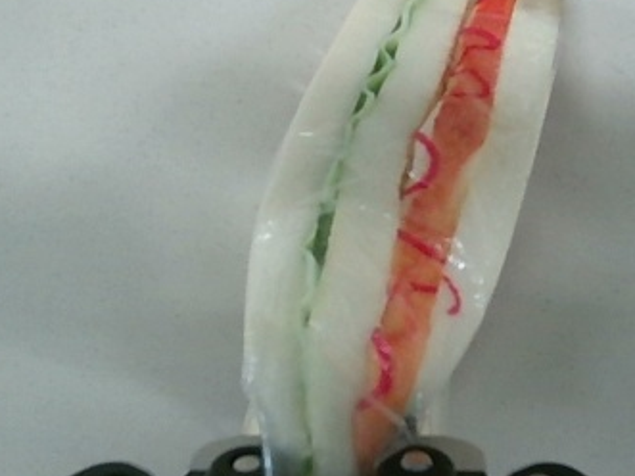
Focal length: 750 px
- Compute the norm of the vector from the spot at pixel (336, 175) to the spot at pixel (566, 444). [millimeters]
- approx. 143 mm
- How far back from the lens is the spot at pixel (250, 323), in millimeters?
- approx. 131 mm
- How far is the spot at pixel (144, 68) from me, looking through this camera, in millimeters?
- approx. 211 mm
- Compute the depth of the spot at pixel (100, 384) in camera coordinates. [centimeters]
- approx. 25.2 cm
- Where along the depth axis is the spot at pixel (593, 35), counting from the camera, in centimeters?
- approx. 18.5 cm
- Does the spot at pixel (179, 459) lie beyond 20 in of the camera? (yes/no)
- no
